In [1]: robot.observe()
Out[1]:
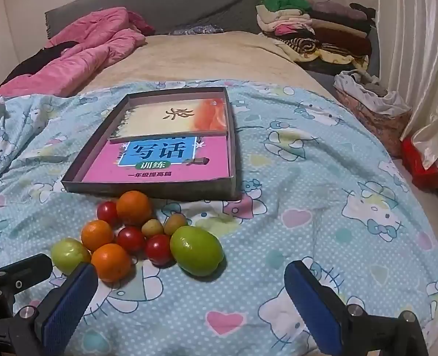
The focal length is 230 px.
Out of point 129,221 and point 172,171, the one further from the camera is point 172,171.
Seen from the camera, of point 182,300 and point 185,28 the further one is point 185,28.
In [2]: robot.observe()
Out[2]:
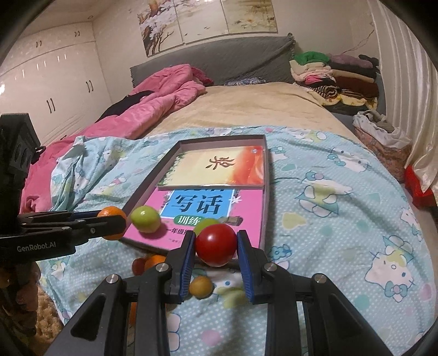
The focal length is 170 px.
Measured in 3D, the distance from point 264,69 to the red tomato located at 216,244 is 2001 mm.
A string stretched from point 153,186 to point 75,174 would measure 288 mm.
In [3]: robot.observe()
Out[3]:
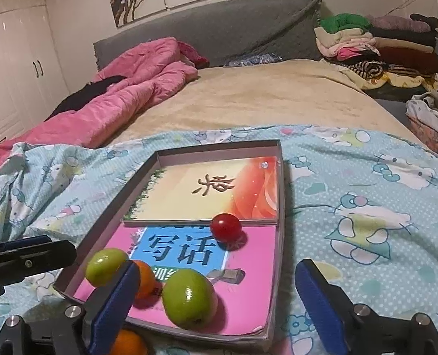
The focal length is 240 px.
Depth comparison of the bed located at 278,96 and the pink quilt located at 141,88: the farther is the pink quilt.
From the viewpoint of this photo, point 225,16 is 1622 mm away.
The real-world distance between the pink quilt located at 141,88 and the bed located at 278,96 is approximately 560 mm.
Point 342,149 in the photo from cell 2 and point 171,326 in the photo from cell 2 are 455 mm apart.
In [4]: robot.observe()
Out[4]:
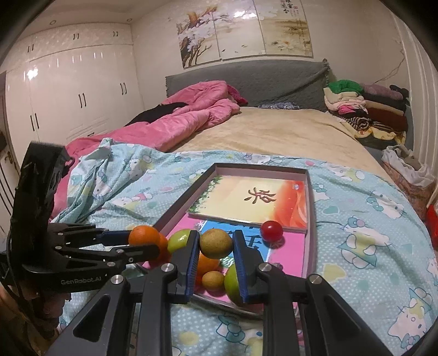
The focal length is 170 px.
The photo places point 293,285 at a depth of 66 mm.
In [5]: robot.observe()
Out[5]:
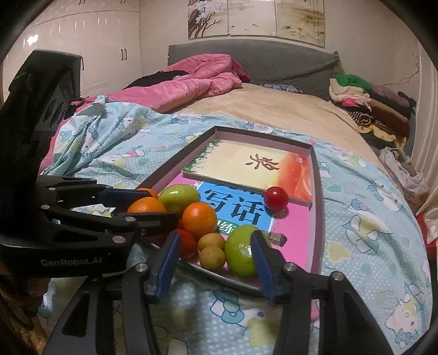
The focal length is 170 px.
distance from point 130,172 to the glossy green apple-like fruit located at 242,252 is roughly 235 mm
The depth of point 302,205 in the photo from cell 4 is 261 mm.
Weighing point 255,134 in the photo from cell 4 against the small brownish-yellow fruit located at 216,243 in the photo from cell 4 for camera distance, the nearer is the small brownish-yellow fruit located at 216,243 in the photo from cell 4.
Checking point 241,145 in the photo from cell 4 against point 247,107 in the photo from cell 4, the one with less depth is point 241,145 in the photo from cell 4.
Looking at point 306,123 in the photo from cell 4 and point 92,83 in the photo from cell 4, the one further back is point 92,83 in the photo from cell 4.
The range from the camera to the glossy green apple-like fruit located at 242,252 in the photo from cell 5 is 129 mm.
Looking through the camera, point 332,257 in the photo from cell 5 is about 148 mm away.
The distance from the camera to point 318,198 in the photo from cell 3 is 264 mm.
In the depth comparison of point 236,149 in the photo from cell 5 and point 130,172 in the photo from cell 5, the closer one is point 130,172 in the photo from cell 5.
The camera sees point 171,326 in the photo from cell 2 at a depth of 141 mm.
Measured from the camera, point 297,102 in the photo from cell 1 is 453 mm away.
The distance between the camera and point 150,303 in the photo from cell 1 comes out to 177 mm.
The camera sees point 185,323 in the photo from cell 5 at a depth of 115 mm.
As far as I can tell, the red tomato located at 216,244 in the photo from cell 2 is 104 mm from the camera.
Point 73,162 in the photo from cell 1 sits 275 mm from the camera.
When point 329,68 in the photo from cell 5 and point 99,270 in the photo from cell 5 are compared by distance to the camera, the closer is point 99,270 in the photo from cell 5.
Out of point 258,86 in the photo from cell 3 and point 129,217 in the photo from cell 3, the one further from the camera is point 258,86 in the photo from cell 3.
